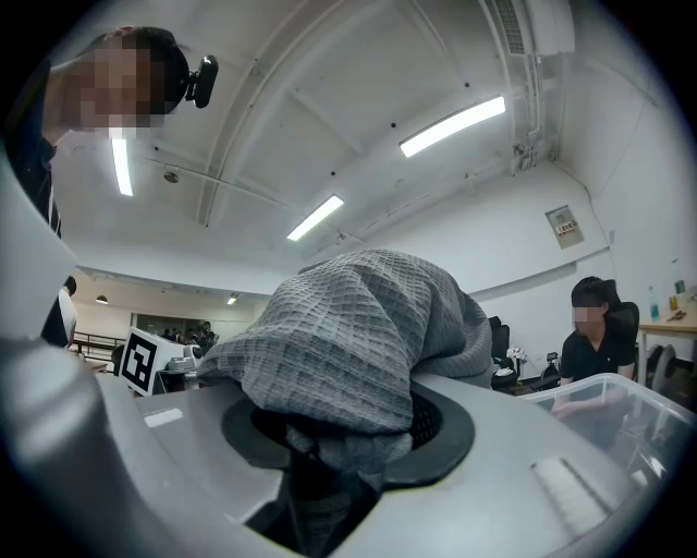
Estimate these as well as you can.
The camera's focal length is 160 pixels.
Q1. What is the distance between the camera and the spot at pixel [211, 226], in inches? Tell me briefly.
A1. The spot at pixel [211, 226] lies at roughly 103.4 inches from the camera.

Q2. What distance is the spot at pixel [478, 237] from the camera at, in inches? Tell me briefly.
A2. The camera is separated from the spot at pixel [478, 237] by 79.2 inches.

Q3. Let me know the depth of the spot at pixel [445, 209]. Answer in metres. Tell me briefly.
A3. The spot at pixel [445, 209] lies at roughly 2.371 metres from the camera.

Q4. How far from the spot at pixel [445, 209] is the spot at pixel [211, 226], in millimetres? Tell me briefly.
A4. From the spot at pixel [211, 226] to the spot at pixel [445, 209] it is 4338 millimetres.

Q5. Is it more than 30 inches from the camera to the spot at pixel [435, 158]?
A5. Yes

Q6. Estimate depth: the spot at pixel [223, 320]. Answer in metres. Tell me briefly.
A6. The estimated depth of the spot at pixel [223, 320] from the camera is 5.420 metres.

